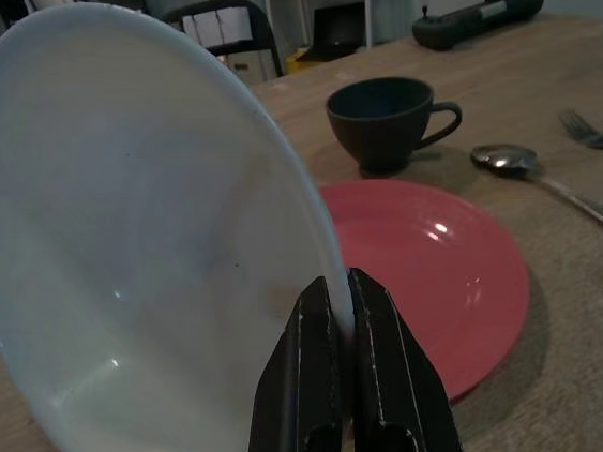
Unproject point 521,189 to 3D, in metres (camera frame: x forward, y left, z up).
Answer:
(0.354, -0.177, 0.030)

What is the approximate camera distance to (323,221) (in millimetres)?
82

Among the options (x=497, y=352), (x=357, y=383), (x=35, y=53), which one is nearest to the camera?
(x=357, y=383)

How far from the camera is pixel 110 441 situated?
15.4 centimetres

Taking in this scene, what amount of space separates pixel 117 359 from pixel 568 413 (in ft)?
0.675

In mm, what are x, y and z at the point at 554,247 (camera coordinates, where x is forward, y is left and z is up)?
(295, -171, -15)

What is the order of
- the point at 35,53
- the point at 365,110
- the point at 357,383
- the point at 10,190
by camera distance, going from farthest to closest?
the point at 365,110, the point at 10,190, the point at 35,53, the point at 357,383

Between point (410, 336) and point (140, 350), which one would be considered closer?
point (410, 336)

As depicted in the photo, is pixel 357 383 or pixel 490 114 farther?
pixel 490 114

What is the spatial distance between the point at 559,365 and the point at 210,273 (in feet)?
0.634

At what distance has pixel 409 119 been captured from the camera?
357mm

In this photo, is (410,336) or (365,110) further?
(365,110)

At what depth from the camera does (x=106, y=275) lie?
16.5cm

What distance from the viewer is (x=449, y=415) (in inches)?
2.56

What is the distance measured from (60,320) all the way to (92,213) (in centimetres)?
4.4

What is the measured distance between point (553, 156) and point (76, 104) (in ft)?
1.249

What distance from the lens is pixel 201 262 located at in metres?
0.148

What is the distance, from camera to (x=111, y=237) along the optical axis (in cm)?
16.0

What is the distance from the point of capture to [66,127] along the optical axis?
0.453 feet

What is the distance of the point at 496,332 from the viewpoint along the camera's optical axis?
234 millimetres

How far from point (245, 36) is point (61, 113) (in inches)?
50.35

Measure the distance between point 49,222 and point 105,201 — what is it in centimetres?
2.2

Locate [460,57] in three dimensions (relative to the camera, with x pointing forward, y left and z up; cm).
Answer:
(62.6, -22.5, 23.8)
